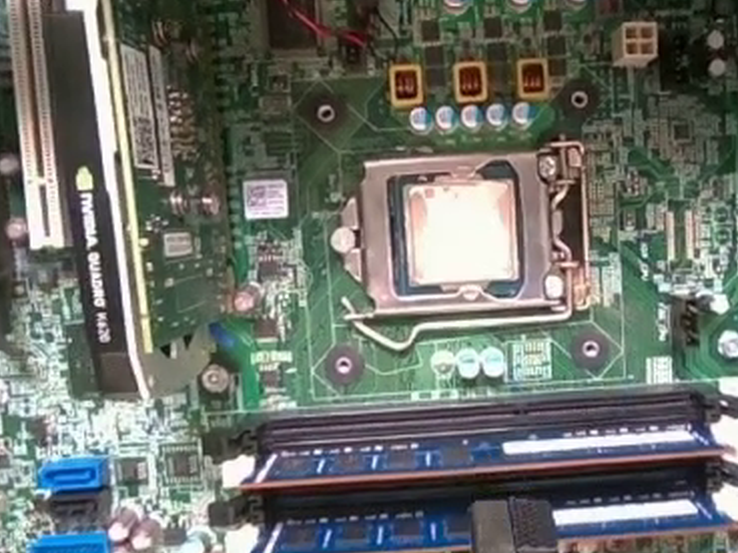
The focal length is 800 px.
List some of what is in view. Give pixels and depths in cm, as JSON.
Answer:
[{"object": "green motherboard", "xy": [402, 57], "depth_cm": 23.4}]

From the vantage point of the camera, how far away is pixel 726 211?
231mm

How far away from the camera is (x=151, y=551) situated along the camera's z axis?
0.250 meters

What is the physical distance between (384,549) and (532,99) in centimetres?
13.4

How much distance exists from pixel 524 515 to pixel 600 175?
11.5cm

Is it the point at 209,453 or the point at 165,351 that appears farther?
the point at 209,453

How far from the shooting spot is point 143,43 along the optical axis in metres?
0.182

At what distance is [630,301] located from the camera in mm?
235

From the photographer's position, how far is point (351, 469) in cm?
21.7

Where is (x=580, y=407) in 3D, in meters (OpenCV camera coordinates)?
(0.063, 0.039, 0.232)

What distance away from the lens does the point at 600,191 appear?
234 millimetres

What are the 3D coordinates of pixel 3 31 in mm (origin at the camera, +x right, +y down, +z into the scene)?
(-104, -70, 236)

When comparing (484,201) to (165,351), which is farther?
(484,201)

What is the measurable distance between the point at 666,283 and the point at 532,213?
47 millimetres

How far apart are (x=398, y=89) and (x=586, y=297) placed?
0.083 meters

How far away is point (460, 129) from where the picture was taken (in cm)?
23.3

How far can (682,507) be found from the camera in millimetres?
217
